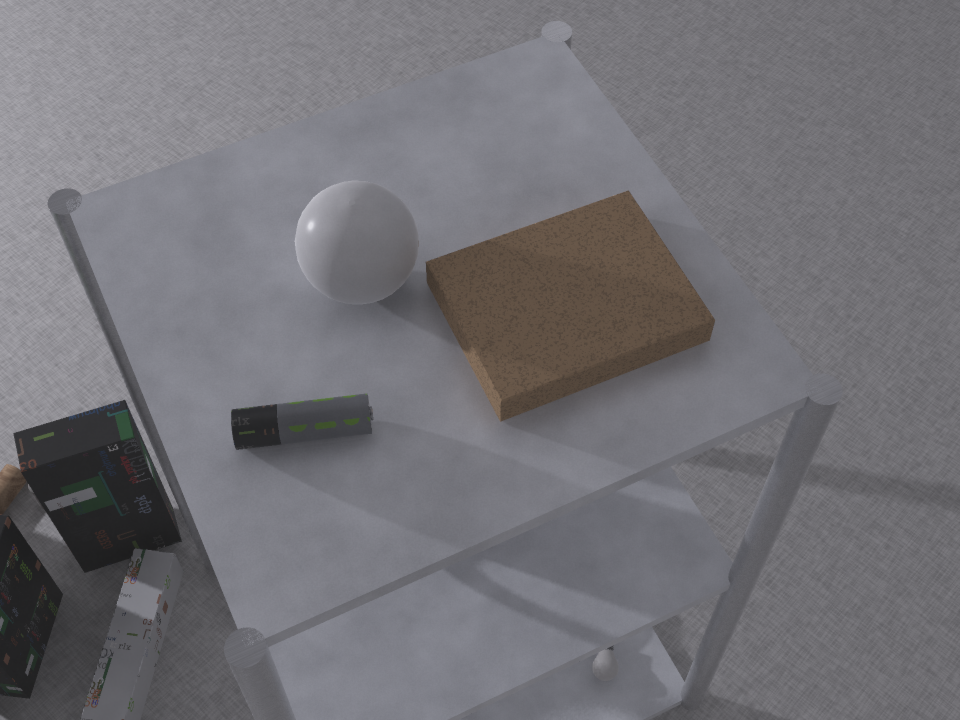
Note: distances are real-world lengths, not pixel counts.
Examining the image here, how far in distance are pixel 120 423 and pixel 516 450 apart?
1.581ft

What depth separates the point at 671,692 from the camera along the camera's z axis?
110.0 centimetres

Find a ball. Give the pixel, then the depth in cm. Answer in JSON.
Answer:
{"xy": [356, 242], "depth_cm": 66.0}

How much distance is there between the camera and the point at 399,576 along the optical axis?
623 mm

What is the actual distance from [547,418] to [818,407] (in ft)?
0.474

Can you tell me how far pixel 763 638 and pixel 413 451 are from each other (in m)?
0.592

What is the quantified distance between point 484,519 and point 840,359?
759 millimetres

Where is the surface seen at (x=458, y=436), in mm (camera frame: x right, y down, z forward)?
(-11, 40, 665)

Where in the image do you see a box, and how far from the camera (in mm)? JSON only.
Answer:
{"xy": [98, 485], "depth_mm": 1062}

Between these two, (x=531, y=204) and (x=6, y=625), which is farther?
(x=6, y=625)

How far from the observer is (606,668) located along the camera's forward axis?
1.089 m

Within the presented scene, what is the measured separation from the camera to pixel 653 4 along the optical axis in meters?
1.587

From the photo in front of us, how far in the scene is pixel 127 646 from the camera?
3.578 ft

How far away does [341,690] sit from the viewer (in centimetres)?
84.6

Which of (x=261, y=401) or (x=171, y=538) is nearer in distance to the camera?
(x=261, y=401)

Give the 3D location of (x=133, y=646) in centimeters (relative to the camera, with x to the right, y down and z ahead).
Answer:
(-29.5, 24.4, 109.0)

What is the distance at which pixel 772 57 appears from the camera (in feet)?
5.042

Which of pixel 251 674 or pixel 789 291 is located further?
pixel 789 291

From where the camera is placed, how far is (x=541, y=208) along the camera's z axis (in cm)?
74.9
